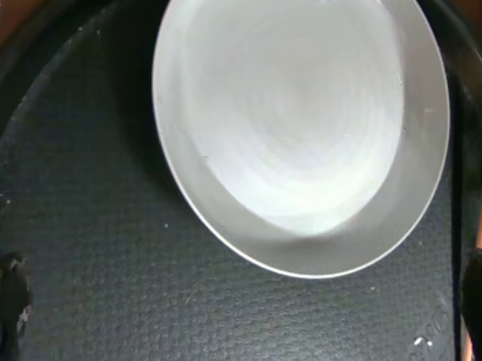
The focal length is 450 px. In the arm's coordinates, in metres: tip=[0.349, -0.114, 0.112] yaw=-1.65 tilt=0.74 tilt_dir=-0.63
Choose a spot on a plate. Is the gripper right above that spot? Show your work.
Plate: pixel (301, 115)
Going straight down, the gripper lands at: (130, 228)
Error right in the picture ≈ 0.092 m
Error up in the picture ≈ 0.060 m
Picture right, in the arm's axes = (cos(yaw), sin(yaw)) = (cos(-1.65), sin(-1.65)) = (-0.079, -0.997)
Picture up, in the arm's axes = (-sin(yaw), cos(yaw)) = (0.997, -0.079)
Move = error right · picture right + error up · picture up = 0.092 · (-0.079, -0.997) + 0.060 · (0.997, -0.079) = (0.053, -0.096) m
Goal = tip + move = (0.349, -0.114) + (0.053, -0.096) = (0.402, -0.210) m
Distance to move = √(0.053² + (-0.096)²) = 0.110 m
Lined up (within 0.02 m)? 0.110 ≥ 0.02, so no
